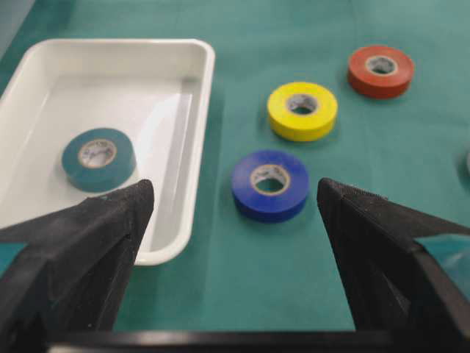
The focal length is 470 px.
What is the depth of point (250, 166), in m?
0.458
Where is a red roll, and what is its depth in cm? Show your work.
Pixel: (380, 70)
Edge pixels: (348, 72), (413, 72)
Size in pixels = 413 − 348 = 65 px
Real size ≈ 7.3 cm
Distance = focal length × real size ÷ size in pixels = 470 × 7.3 ÷ 65 = 52.8 cm
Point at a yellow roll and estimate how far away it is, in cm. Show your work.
Pixel: (302, 108)
Edge pixels: (268, 111), (336, 111)
Size in pixels = 336 − 268 = 68 px
Real size ≈ 7.2 cm
Distance = focal length × real size ÷ size in pixels = 470 × 7.2 ÷ 68 = 49.8 cm
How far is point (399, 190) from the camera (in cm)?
45.4
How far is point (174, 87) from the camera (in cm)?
56.1
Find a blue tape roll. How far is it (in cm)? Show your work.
Pixel: (265, 206)
Edge pixels: (231, 186), (308, 186)
Size in pixels = 308 − 231 = 77 px
Real size ≈ 7.2 cm
Distance = focal length × real size ÷ size in pixels = 470 × 7.2 ÷ 77 = 43.9 cm
